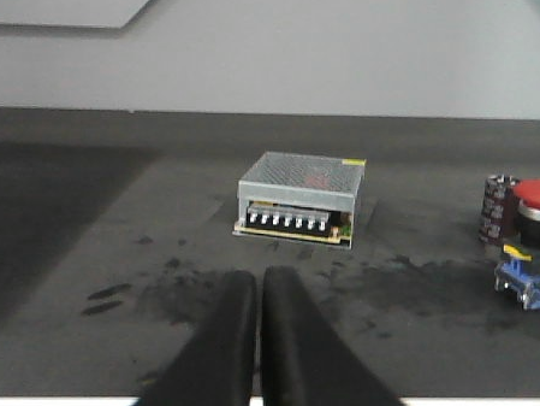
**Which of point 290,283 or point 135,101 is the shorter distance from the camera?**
Point 290,283.

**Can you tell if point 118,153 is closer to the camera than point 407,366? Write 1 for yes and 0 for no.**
0

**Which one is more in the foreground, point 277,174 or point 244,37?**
Point 277,174.

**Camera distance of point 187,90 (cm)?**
Approx. 96.2 cm.

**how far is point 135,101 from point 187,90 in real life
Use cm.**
Approx. 8.7 cm.

